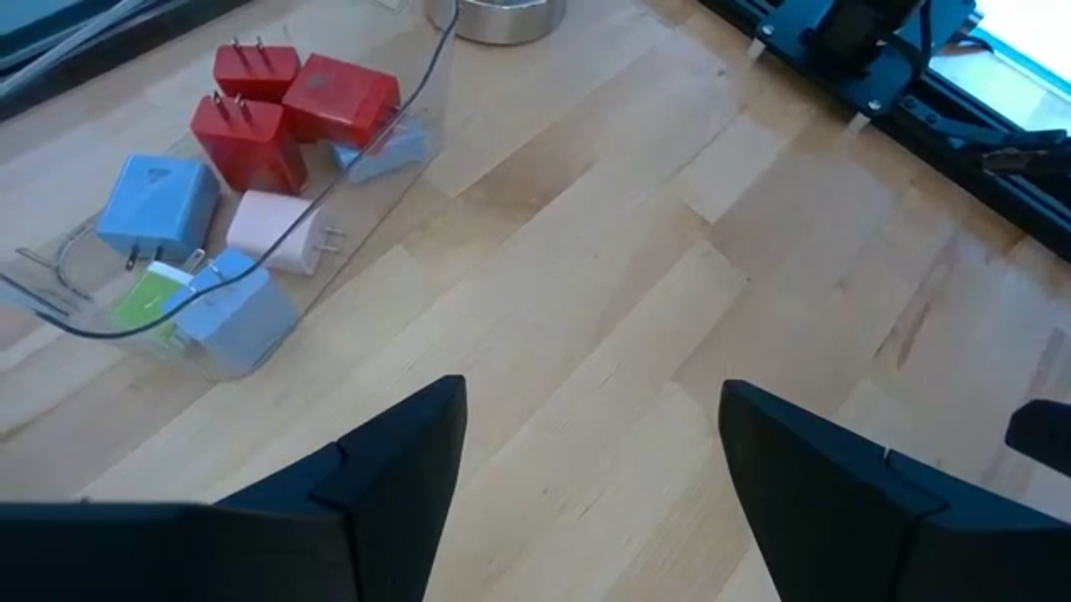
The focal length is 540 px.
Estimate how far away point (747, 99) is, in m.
0.45
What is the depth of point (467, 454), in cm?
30.7
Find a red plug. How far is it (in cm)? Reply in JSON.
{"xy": [240, 126], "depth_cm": 30.5}
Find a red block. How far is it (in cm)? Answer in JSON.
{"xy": [343, 97], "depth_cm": 32.3}
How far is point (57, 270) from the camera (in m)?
0.32
